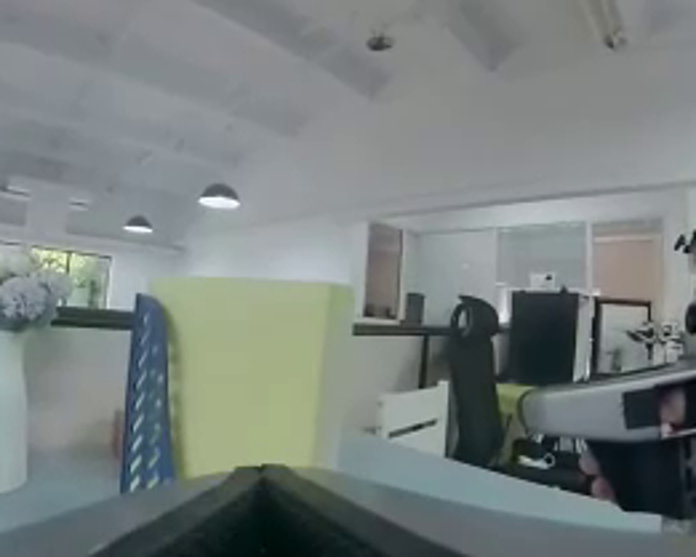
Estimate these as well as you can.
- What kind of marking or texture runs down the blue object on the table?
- Rows of slanted, light-coloured slots
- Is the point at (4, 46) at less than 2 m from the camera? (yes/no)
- No.
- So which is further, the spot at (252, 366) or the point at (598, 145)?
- The point at (598, 145).
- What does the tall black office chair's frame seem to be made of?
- Probably plastic
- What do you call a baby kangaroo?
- A joey
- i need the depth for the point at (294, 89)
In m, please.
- 4.28 m.
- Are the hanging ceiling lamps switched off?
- No, the hanging lamps are lit.
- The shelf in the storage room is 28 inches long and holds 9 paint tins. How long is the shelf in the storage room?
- 28 inches
